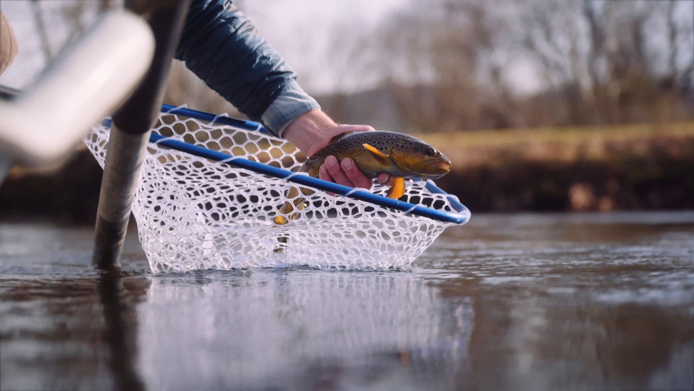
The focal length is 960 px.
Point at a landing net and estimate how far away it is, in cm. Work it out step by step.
Position in the image: (251, 204)
Edges: (99, 163), (465, 218)
Size in the image = sqrt((465 - 99)^2 + (218 - 163)^2) = 370 px
Actual size: about 48.1 cm
Depth = focal length * actual size / size in the image = 960 * 48.1 / 370 = 124.8 cm
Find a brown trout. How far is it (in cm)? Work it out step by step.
Position in the image: (374, 163)
Edges: (289, 192), (440, 151)
Size in the image = sqrt((440 - 289)^2 + (192 - 151)^2) = 156 px
Actual size: about 19.1 cm
Depth = focal length * actual size / size in the image = 960 * 19.1 / 156 = 117.5 cm
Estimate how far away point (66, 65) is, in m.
0.660
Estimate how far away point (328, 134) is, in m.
1.214
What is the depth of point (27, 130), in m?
0.641
